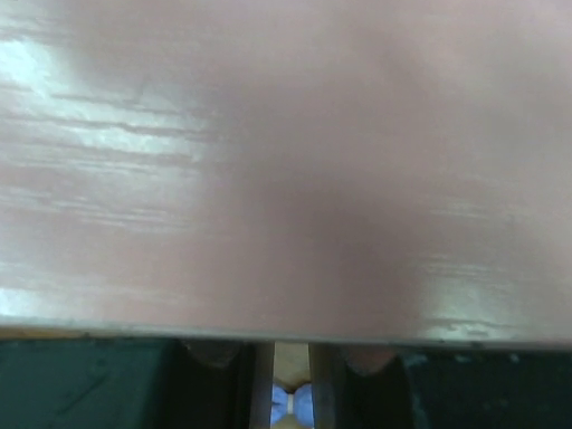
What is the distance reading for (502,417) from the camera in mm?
31

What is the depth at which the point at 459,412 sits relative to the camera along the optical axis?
3.5 cm

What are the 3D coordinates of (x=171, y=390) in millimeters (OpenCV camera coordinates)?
(-12, 18, 45)

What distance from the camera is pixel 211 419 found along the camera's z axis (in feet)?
0.209

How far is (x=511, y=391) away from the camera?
0.032m

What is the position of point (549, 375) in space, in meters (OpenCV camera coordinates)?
(0.020, 0.012, 0.033)

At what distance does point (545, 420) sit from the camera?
3.1 cm

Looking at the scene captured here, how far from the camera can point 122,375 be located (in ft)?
0.130

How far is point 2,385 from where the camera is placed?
33 mm

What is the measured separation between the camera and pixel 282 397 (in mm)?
362

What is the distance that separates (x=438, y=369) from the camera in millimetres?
39
